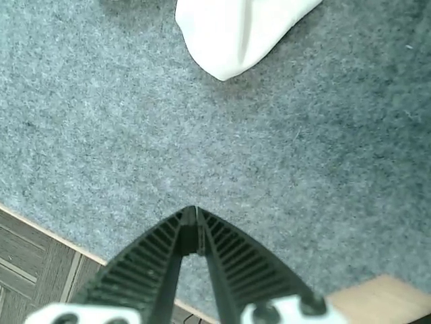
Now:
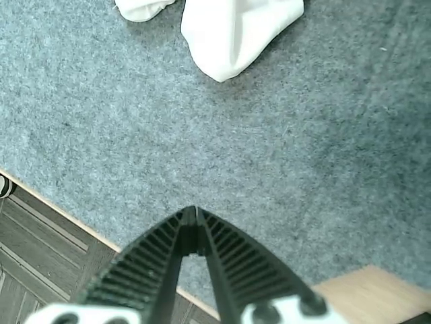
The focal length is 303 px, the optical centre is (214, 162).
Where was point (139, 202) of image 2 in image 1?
[127, 213]
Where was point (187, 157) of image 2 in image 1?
[183, 164]
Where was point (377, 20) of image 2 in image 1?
[404, 13]
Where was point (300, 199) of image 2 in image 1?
[311, 209]
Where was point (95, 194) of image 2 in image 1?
[74, 205]
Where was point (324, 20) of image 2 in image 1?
[344, 9]
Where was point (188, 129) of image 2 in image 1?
[182, 132]
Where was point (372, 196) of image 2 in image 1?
[388, 205]
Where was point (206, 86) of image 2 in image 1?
[203, 82]
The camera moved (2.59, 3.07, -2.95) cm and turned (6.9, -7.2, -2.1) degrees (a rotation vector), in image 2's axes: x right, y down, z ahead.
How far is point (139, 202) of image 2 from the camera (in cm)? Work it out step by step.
Match in image 1: (127, 213)
Lens distortion: small
With the camera's turn undone = (127, 213) rotated by (-6.9, 7.2, 2.1) degrees = (163, 247)
Parallax in y = 247 - 202 = 45 px
Pixels from centre = 247 - 162 = 85 px
Depth = (focal length · move down - pixels from centre · move ahead) / parallax = (303 · 3.07 - 85 · (-2.95)) / 45 = (930.21 - (-250.75)) / 45 = 1180.96 / 45 = 26.2 cm
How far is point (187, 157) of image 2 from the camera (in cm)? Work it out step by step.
Match in image 1: (183, 164)
Lens distortion: small
With the camera's turn undone = (183, 164) rotated by (-6.9, 7.2, 2.1) degrees = (220, 200)
Parallax in y = 200 - 157 = 43 px
Pixels from centre = 200 - 162 = 38 px
Depth = (focal length · move down - pixels from centre · move ahead) / parallax = (303 · 3.07 - 38 · (-2.95)) / 43 = (930.21 - (-112.1)) / 43 = 1042.31 / 43 = 24.2 cm
